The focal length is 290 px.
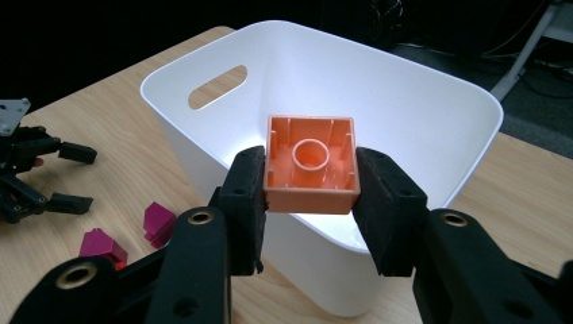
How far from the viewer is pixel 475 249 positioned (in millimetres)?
60

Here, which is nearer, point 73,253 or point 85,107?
point 73,253

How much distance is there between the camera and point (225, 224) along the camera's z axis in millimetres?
69

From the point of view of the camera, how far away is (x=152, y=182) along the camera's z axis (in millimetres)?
374

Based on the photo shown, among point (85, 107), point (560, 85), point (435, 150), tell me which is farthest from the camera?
point (560, 85)

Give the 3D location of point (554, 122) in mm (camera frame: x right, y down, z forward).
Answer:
(1218, -180, 1320)

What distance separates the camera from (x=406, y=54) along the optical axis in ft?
5.833

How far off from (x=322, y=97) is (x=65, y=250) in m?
0.333

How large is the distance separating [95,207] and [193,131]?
15.7 cm

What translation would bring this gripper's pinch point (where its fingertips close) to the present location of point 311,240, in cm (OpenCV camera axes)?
(0.5, 3.7, 5.1)

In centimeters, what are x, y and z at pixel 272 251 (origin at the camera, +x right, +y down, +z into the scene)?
(-1.1, 7.5, 24.5)

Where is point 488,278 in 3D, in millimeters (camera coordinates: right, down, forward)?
(37, 21, 53)

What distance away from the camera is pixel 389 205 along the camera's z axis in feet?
0.244

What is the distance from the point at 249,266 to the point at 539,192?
39.0cm

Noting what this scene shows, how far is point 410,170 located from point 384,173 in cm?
24.7

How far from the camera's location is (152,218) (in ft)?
0.985

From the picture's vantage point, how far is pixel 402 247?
0.252 feet

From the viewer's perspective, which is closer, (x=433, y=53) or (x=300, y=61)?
(x=300, y=61)

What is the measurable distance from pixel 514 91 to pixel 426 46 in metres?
0.560

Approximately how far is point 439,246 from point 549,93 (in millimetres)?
1926

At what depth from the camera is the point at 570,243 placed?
0.290 metres

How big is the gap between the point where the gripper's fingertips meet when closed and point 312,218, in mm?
217

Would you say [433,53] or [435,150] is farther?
[433,53]

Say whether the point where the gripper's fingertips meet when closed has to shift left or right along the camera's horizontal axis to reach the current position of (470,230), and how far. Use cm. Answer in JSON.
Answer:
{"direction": "right", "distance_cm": 3.3}

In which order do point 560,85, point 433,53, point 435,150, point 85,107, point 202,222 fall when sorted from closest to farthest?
point 202,222
point 435,150
point 85,107
point 560,85
point 433,53

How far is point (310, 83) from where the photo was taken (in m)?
0.349

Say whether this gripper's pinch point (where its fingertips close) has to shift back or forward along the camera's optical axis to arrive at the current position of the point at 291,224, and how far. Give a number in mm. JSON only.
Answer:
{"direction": "forward", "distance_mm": 56}
